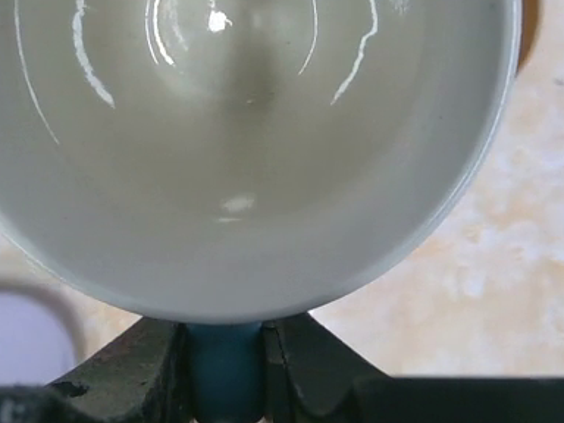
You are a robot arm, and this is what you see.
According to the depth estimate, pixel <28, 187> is 86 millimetres from the camera.
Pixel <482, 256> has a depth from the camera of 321 millimetres.
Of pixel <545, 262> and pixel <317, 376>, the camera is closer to pixel <317, 376>.
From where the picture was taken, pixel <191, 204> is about 107 millimetres away.
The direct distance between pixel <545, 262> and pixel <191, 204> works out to 276 millimetres.
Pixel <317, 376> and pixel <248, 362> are 25 millimetres apart.
